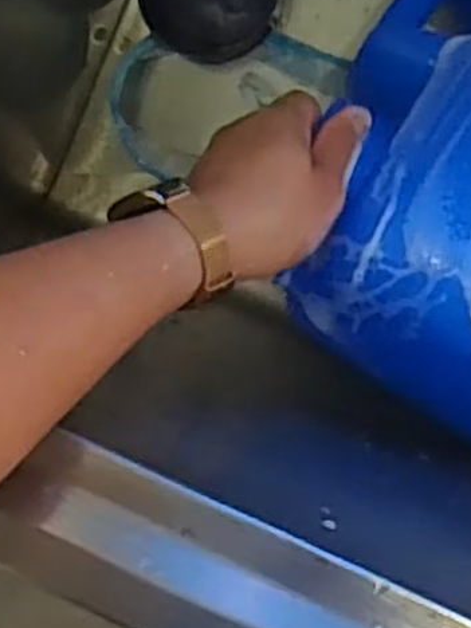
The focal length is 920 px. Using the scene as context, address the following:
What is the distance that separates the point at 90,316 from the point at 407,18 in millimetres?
292

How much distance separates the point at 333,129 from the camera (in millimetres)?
440

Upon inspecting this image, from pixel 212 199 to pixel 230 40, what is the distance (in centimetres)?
35.5

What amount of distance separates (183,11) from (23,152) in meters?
0.169

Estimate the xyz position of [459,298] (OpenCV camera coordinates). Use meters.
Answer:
(0.104, -0.007, 0.417)

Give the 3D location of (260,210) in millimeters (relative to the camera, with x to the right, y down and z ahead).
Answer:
(11, -45, 387)

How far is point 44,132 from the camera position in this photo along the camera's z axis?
746mm

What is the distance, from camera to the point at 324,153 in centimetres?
42.7

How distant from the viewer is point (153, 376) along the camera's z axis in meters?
0.781

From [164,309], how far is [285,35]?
0.389m

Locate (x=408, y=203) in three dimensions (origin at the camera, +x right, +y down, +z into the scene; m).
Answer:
(0.081, -0.052, 0.422)

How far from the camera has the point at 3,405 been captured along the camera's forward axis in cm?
32.2

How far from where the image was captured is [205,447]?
81.2 cm

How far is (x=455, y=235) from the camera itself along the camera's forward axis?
1.372 ft

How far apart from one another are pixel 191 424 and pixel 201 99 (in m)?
0.276

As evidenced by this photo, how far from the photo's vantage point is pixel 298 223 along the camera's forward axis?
0.398 m

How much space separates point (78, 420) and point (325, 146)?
1.320 ft

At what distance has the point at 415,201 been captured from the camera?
1.384 ft
